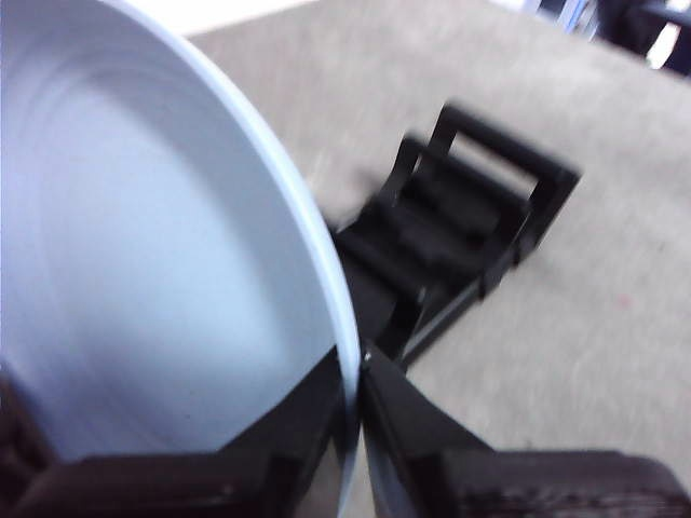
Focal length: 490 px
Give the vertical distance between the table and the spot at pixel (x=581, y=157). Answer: 0.0 cm
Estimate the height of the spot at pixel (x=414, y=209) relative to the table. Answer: 1.9 cm
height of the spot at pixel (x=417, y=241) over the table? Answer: 1.6 cm
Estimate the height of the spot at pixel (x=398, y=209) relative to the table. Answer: 1.9 cm
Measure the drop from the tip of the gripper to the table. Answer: 15.8 cm
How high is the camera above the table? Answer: 27.4 cm
